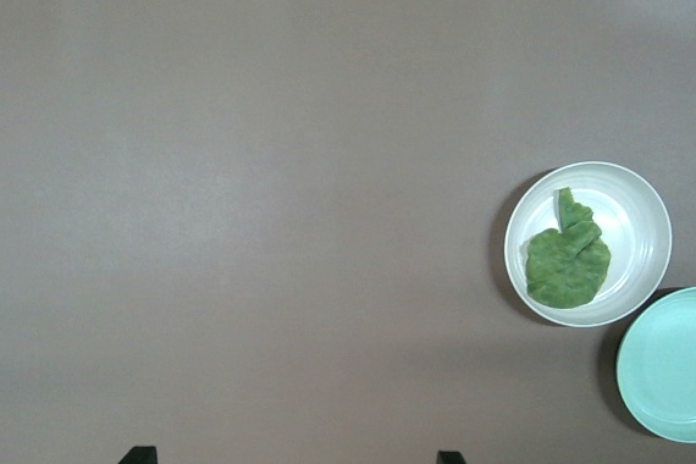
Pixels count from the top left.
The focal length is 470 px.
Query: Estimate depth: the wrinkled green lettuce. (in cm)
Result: roughly 57.1 cm
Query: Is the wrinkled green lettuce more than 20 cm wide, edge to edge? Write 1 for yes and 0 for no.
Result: 0
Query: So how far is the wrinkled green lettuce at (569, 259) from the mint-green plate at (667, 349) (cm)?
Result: roughly 17.6 cm
